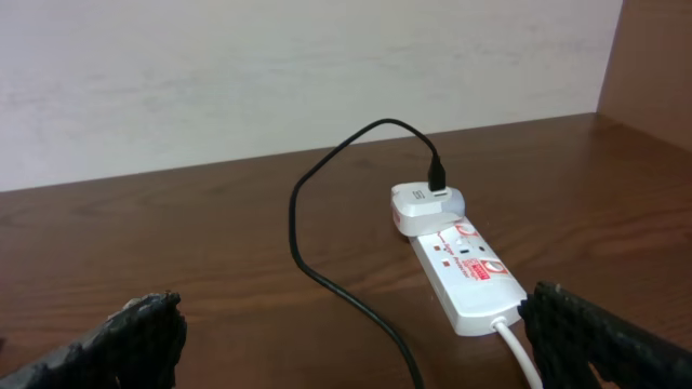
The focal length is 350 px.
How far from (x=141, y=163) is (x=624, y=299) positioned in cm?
66.4

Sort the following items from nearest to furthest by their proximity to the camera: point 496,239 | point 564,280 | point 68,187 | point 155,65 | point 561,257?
point 564,280 < point 561,257 < point 496,239 < point 155,65 < point 68,187

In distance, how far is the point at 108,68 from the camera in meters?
0.514

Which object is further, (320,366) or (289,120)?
(289,120)

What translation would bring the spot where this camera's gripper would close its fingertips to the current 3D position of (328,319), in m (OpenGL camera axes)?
(-0.012, -0.074, -0.208)

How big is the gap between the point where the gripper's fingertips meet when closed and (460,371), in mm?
201

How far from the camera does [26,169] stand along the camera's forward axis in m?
0.574

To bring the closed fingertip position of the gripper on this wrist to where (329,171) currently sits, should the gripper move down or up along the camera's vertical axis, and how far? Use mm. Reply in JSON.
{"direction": "up", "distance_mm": 68}

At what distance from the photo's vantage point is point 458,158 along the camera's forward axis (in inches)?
20.94

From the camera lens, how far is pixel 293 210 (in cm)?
45.4

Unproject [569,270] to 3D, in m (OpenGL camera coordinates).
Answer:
(0.210, -0.072, -0.322)

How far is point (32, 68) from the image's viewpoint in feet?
1.653

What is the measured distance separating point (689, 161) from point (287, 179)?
0.547 metres

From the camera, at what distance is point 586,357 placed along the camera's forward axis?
0.224 ft

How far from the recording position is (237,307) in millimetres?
323

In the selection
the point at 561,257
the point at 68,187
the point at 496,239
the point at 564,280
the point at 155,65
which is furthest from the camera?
the point at 68,187

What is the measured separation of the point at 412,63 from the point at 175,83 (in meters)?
0.370

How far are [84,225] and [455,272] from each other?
1.569 feet

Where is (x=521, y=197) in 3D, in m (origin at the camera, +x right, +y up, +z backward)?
(0.221, -0.005, -0.430)

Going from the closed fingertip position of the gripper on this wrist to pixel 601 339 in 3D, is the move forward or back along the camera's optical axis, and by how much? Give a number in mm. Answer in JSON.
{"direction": "back", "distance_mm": 28}

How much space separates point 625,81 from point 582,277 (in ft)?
1.408

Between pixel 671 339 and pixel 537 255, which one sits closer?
pixel 671 339

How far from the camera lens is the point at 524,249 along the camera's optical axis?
35.3 centimetres

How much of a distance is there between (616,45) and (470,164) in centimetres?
33.1

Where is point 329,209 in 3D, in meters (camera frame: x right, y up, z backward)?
(-0.017, -0.021, -0.449)

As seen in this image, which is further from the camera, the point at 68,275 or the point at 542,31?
the point at 542,31

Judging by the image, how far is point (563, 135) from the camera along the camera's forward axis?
0.566 m
